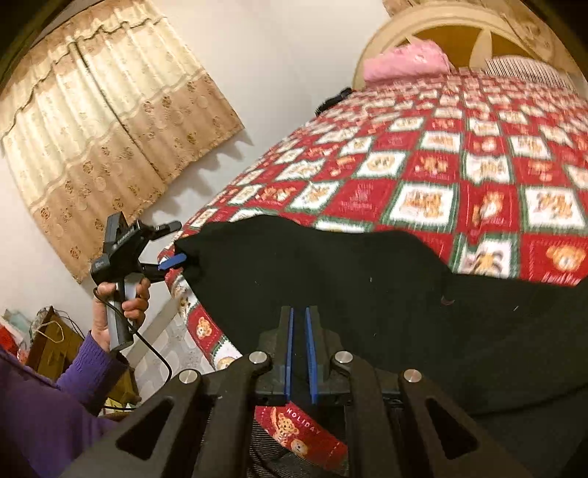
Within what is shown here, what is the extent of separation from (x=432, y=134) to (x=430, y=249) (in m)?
0.316

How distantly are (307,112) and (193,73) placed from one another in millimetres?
1141

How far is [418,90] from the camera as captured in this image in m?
0.656

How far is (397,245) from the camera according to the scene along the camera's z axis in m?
0.193

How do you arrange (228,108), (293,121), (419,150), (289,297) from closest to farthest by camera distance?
(289,297) < (419,150) < (228,108) < (293,121)

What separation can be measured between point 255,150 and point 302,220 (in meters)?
1.534

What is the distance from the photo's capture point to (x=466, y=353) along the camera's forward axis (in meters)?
0.105

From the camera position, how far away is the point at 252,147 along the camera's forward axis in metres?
1.607

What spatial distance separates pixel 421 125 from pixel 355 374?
20.19 inches

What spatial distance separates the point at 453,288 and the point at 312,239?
162 mm

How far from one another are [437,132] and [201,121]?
1429mm

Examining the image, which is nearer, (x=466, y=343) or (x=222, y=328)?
(x=466, y=343)

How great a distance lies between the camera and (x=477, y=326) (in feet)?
0.358

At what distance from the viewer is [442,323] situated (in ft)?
0.424

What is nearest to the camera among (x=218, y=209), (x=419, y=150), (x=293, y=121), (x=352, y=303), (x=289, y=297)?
(x=352, y=303)

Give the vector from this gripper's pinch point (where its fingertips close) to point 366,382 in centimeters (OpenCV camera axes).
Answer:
(2.2, 0.6, -6.7)

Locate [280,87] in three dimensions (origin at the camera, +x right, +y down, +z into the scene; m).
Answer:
(-0.141, -1.472, 1.612)

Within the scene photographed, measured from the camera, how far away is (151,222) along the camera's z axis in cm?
124.2

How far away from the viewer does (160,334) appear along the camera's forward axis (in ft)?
4.471

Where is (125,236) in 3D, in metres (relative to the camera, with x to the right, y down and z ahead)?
(-0.245, -0.024, 0.254)

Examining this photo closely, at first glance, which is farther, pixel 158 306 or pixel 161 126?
pixel 158 306

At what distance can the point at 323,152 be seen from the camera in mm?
525

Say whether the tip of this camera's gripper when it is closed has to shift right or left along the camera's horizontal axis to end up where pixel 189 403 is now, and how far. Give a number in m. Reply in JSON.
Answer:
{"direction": "left", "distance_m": 0.033}

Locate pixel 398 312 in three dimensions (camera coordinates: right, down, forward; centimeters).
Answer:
(7.7, 4.5, 15.6)

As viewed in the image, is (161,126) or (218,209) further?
(161,126)

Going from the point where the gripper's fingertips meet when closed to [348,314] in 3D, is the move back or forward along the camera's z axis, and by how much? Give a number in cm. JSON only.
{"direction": "forward", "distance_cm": 4.9}

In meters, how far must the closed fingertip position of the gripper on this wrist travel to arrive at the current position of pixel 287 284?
0.112
